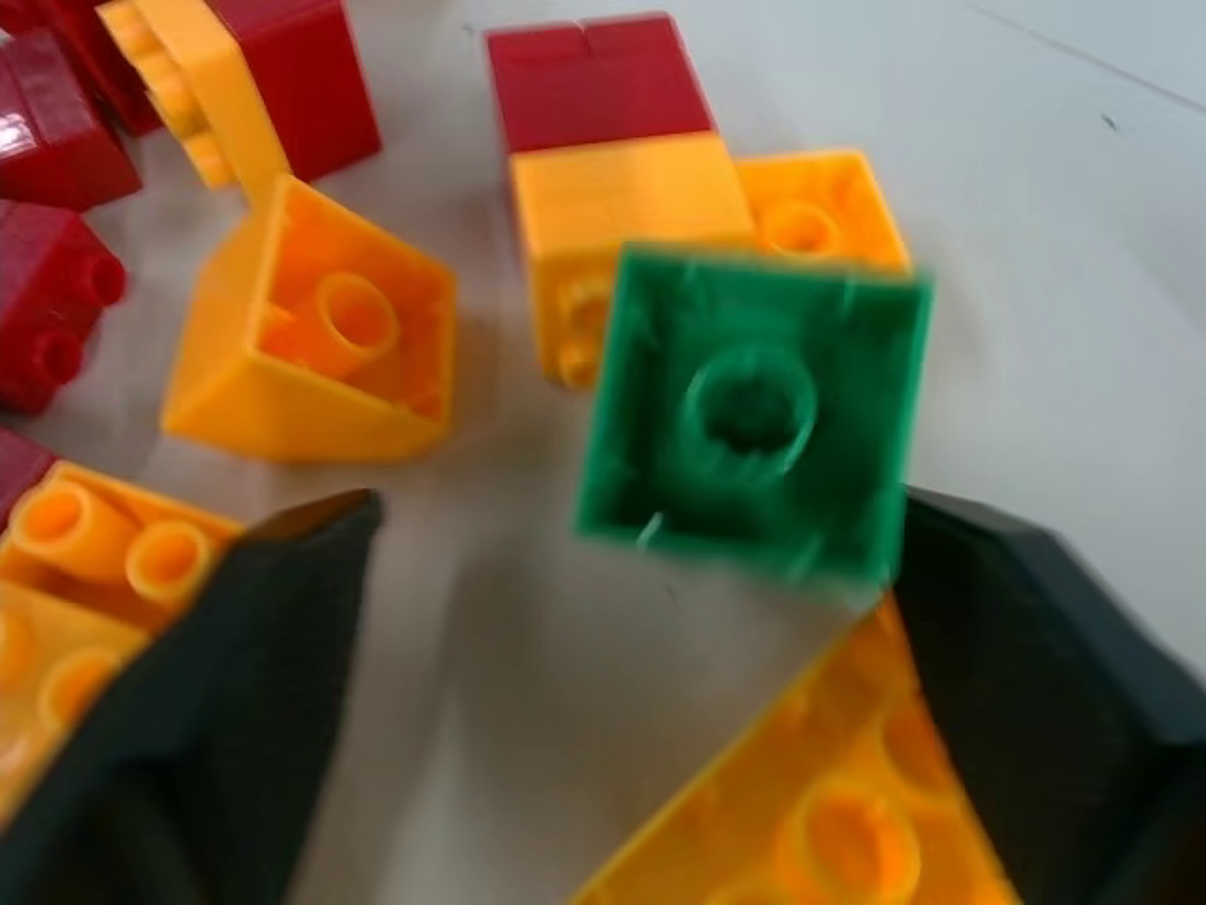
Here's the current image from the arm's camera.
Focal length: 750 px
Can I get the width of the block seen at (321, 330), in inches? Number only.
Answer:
1.5
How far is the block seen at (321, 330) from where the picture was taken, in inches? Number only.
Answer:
4.1
